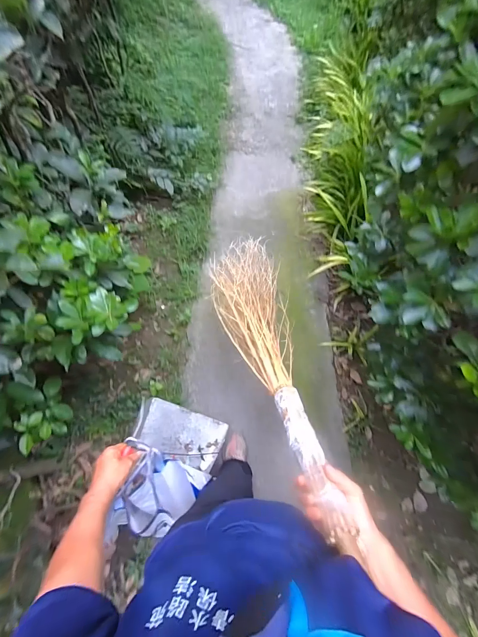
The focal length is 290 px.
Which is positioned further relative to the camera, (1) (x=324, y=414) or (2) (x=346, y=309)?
(2) (x=346, y=309)

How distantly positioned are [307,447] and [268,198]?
1670mm

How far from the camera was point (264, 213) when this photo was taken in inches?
71.78

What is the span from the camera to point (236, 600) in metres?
0.26

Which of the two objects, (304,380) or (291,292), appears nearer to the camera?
(304,380)

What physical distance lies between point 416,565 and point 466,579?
0.21 m

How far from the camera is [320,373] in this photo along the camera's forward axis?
1.40 m

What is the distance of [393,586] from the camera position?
14.87 inches

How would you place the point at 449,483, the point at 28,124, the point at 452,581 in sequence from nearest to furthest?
the point at 449,483
the point at 28,124
the point at 452,581

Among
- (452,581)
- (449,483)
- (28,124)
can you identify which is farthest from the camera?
(452,581)

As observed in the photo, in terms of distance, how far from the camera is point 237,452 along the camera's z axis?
1213 millimetres

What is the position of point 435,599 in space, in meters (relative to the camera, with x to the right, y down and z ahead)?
(0.773, 1.106, 1.121)

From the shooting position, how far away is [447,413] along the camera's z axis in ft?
2.69

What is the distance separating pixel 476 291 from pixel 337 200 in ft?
4.00

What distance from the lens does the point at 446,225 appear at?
49.4cm

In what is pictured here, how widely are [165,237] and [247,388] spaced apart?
1031mm

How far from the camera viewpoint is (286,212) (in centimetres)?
177.3

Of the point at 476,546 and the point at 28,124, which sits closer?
the point at 28,124

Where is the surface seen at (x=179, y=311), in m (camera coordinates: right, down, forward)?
(-0.330, -0.037, 1.593)

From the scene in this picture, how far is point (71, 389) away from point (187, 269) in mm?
867

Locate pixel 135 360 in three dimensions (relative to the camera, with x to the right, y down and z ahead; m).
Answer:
(-0.542, 0.220, 1.494)

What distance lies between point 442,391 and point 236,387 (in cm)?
84.5

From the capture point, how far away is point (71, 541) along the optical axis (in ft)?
1.40
